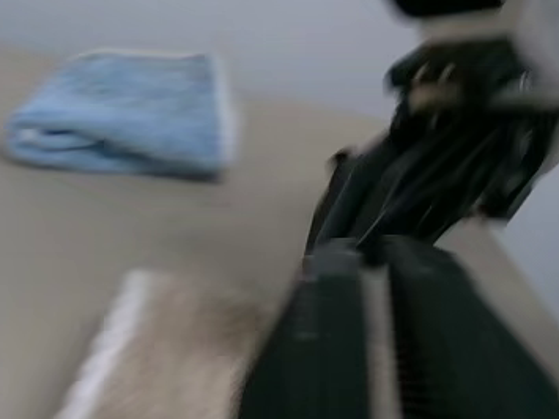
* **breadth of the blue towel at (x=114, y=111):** 13.7 centimeters.
